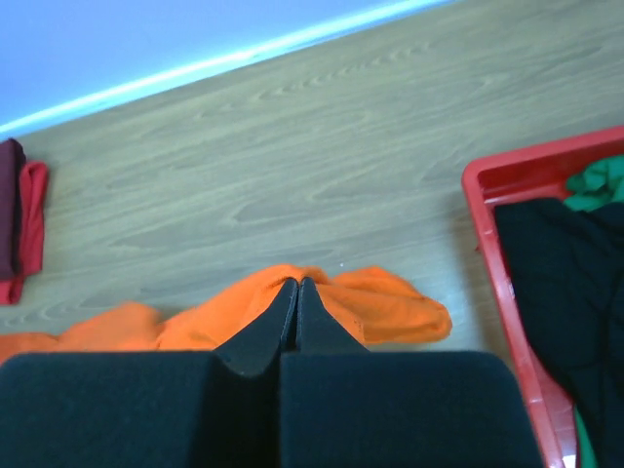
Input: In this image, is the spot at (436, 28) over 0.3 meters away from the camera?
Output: yes
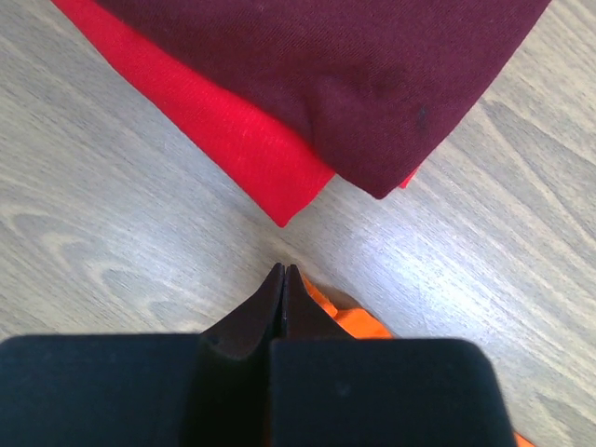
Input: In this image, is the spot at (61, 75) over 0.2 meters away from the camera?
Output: no
